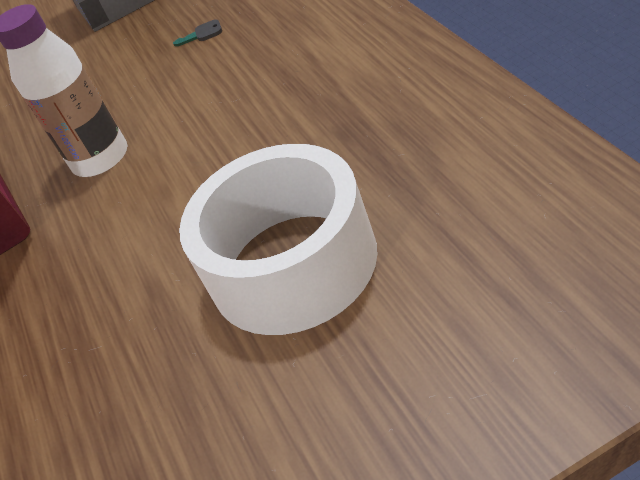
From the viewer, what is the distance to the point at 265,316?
16.97 inches

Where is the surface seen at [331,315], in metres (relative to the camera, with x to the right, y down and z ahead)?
(0.006, 0.040, 0.438)

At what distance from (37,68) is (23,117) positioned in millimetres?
155

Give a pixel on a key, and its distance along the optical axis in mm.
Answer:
[201, 33], 678 mm

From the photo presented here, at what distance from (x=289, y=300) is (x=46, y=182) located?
0.869 ft

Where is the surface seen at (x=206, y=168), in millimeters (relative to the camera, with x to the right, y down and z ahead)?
(-76, -48, 558)

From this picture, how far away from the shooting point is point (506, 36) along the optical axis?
2.051m

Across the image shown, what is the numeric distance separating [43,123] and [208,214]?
0.566 feet

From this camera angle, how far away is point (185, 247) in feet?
1.431

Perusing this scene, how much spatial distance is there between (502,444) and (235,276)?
14.9 centimetres

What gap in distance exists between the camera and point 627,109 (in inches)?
69.19

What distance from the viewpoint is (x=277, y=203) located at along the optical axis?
0.491m

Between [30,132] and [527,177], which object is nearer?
[527,177]

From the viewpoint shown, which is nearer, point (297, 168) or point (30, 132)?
point (297, 168)

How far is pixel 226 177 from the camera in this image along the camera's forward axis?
1.532ft

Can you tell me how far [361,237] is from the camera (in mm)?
435

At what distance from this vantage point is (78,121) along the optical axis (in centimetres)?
55.8

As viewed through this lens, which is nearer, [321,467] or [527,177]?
[321,467]
